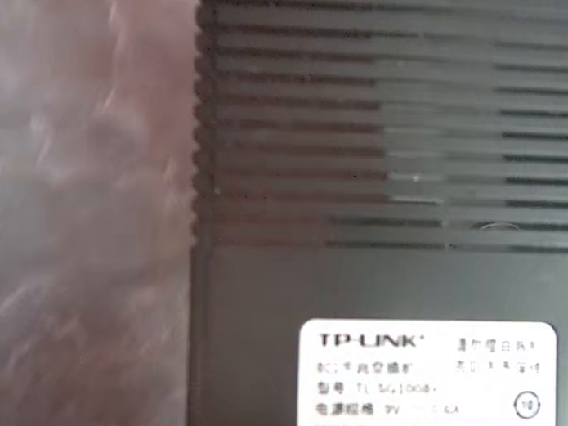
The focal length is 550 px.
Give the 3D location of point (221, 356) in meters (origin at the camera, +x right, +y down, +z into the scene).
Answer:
(-0.008, 0.019, 0.079)

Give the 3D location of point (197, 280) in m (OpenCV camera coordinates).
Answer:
(-0.011, 0.009, 0.081)

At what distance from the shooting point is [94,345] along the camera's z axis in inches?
6.53

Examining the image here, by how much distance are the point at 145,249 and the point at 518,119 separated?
129mm

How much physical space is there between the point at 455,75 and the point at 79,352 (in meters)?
0.128

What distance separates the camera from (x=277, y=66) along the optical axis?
0.271ft

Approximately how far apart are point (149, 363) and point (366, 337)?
4.27 inches

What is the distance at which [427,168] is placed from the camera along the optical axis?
7.7cm

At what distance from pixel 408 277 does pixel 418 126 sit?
2.0 cm

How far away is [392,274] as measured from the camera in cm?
7.6

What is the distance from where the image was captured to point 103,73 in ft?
0.630

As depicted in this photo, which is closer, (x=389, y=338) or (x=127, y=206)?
(x=389, y=338)

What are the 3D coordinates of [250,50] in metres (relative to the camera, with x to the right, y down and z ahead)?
(-0.004, -0.021, 0.084)

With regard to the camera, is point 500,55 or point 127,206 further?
point 127,206

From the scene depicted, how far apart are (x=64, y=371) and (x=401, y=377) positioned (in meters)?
0.115

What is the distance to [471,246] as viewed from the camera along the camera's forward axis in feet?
0.244

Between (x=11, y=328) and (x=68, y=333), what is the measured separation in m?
0.012

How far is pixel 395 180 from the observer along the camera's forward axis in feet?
0.254

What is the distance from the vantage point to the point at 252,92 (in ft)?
0.272

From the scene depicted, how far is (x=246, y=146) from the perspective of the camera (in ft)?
0.270
